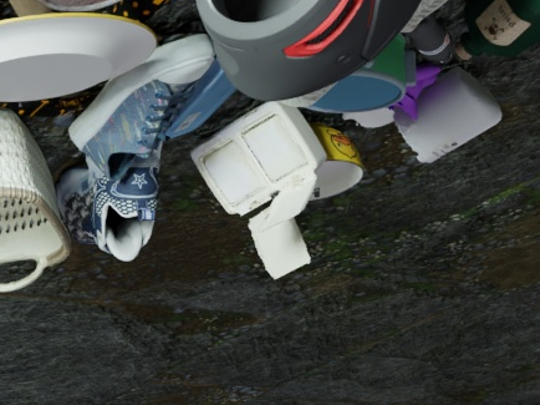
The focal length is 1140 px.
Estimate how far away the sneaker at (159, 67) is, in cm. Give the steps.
Edges: (81, 151), (203, 34)
Actual span across the line of sight ≈ 17.8 cm
Span in pixels = √((203 - 81)² + (151 - 34)²) = 169 px
Depth = focal length × actual span / span in pixels = 1140 × 17.8 / 169 = 120.1 cm
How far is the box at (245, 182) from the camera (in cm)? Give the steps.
Edges: (223, 128), (311, 260)
Actual span across the line of sight ≈ 18.0 cm
Span in pixels = √((311 - 223)² + (260 - 128)²) = 159 px
Depth = focal length × actual span / span in pixels = 1140 × 18.0 / 159 = 129.1 cm
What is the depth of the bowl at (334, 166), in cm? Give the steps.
Edges: (322, 123), (322, 199)
Actual span across the line of sight ≈ 9.1 cm
Span in pixels = 199 - 123 = 76 px
Depth = focal length × actual span / span in pixels = 1140 × 9.1 / 76 = 136.5 cm
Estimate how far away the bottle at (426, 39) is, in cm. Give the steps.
Edges: (419, 23), (448, 62)
Actual span across the line of sight ≈ 5.1 cm
Span in pixels = √((448 - 419)² + (62 - 23)²) = 49 px
Depth = focal length × actual span / span in pixels = 1140 × 5.1 / 49 = 118.7 cm
